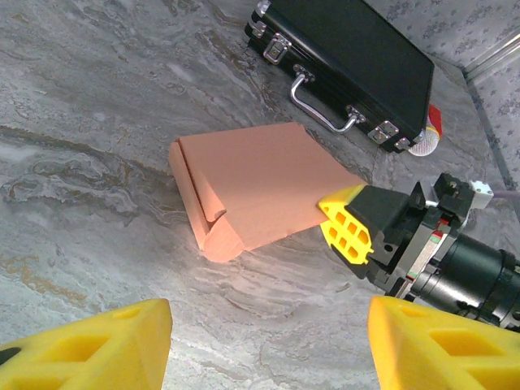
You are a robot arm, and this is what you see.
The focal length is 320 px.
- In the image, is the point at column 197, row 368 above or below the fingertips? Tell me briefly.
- In the image, the point at column 197, row 368 is below the fingertips.
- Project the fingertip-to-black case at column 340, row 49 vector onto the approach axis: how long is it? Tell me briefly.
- Approx. 0.419 m.
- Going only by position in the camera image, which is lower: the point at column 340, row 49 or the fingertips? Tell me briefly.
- In the camera image, the fingertips appear lower than the point at column 340, row 49.
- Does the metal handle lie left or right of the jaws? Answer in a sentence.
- For the metal handle, it's right.
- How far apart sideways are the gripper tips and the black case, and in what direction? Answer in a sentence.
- It comes to 0.100 m right.
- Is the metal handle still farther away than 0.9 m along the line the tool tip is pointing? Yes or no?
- no
